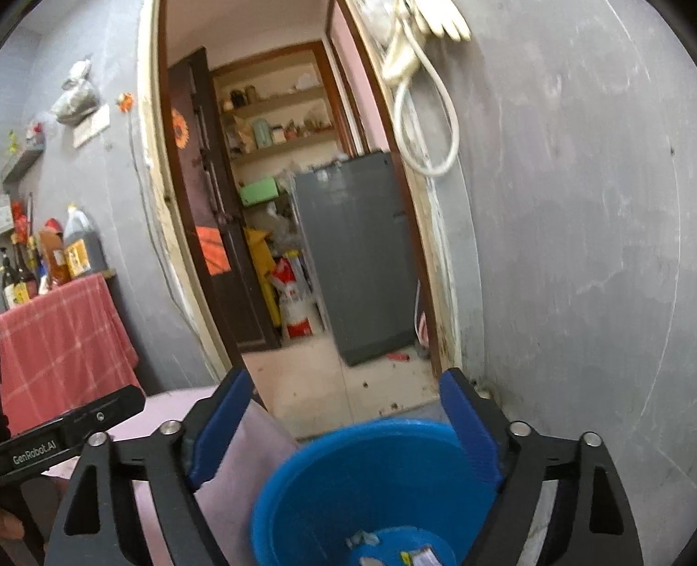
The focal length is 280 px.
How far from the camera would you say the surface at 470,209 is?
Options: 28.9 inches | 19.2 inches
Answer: 28.9 inches
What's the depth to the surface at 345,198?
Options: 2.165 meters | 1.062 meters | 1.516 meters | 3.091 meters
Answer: 1.062 meters
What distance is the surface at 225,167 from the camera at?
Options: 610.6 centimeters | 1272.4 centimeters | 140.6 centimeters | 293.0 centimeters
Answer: 140.6 centimeters
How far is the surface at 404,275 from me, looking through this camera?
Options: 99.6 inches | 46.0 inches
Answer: 46.0 inches
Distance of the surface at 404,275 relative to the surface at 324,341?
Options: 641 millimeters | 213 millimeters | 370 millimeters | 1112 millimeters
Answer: 641 millimeters
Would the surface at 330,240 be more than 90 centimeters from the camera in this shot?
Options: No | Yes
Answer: Yes
